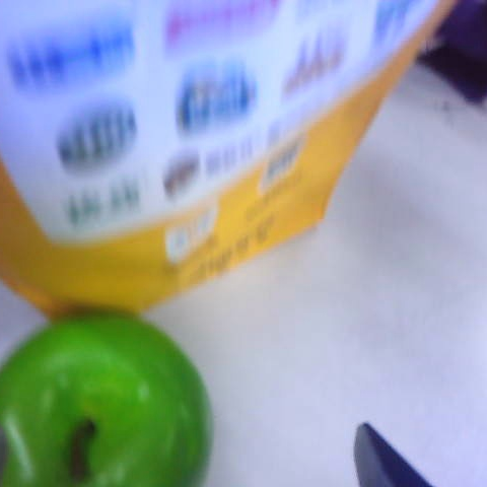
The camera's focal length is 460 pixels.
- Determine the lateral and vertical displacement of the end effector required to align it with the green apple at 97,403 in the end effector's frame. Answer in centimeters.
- The alignment correction needed for the green apple at 97,403 in the tool frame is 2.9 cm left and 3.2 cm down.
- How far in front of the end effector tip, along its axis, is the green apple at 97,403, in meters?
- 0.035 m in the pointing direction.
